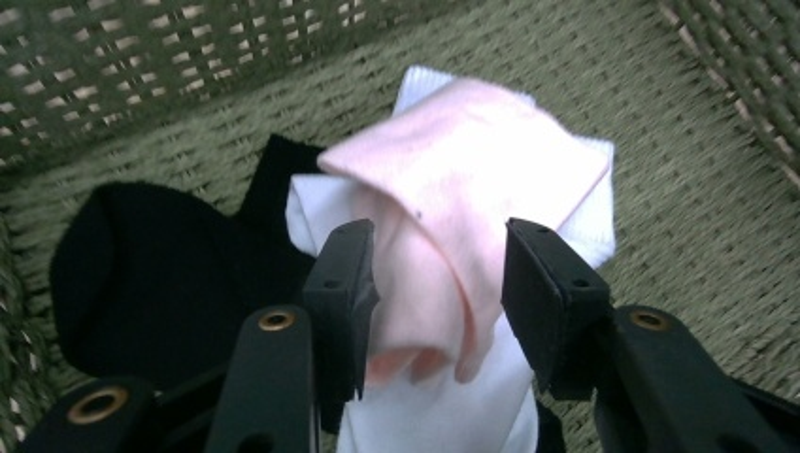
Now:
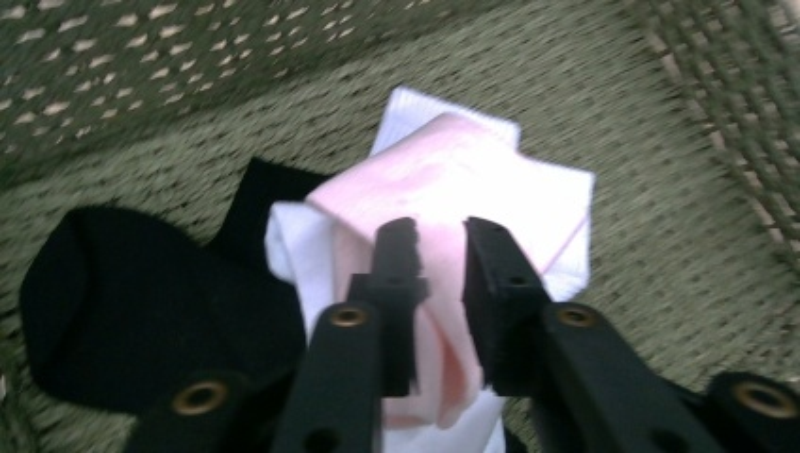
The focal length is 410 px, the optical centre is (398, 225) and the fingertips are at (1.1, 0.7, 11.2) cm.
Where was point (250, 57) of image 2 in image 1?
[266, 42]
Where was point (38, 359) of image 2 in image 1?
[67, 334]
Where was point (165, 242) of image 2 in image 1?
[189, 217]
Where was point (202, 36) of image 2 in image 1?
[220, 18]
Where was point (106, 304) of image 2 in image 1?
[132, 280]
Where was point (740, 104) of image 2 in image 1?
[763, 68]
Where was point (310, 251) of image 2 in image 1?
[330, 221]
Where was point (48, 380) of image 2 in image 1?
[76, 356]
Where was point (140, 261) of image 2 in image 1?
[165, 235]
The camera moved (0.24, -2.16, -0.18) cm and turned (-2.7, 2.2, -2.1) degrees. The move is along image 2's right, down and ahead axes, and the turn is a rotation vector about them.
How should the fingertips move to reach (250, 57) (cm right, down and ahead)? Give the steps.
Same point in image 1: (266, 42)
Lens distortion: small
Corrected for the turn = (266, 42) rotated by (2.7, -2.2, 2.1) degrees = (253, 10)
Disparity in y = 10 - 57 = -47 px
Pixels from centre = 10 - 225 = -215 px
Depth = (focal length × move down - pixels from centre × move ahead) / disparity = (410 × (-2.16) - (-215) × (-0.18)) / (-47) = (-885.6 - 38.7) / (-47) = -924.3 / (-47) = 19.7 cm
Right of the camera ≈ -7.2 cm
Down from the camera ≈ -8.2 cm
From the fingertips = (right, down, depth) - fingertips = (-7.2, -8.2, 19.7) - (1.1, 0.7, 11.2) = (-8.3, -8.9, 8.5) cm
Is that point where the fingertips would close? no
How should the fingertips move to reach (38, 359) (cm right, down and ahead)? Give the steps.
Same point in image 1: (67, 334)
Lens distortion: small
Corrected for the turn = (67, 334) rotated by (2.7, -2.2, 2.1) degrees = (40, 304)
Disparity in y = 304 - 359 = -55 px
Pixels from centre = 304 - 225 = 79 px
Depth = (focal length × move down - pixels from centre × move ahead) / disparity = (410 × (-2.16) - 79 × (-0.18)) / (-55) = (-885.6 - (-14.22)) / (-55) = -871.38 / (-55) = 15.8 cm
Right of the camera ≈ -14.0 cm
Down from the camera ≈ 5.3 cm
From the fingertips = (right, down, depth) - fingertips = (-14.0, 5.3, 15.8) - (1.1, 0.7, 11.2) = (-15.1, 4.6, 4.6) cm
Is that point where the fingertips would close? no
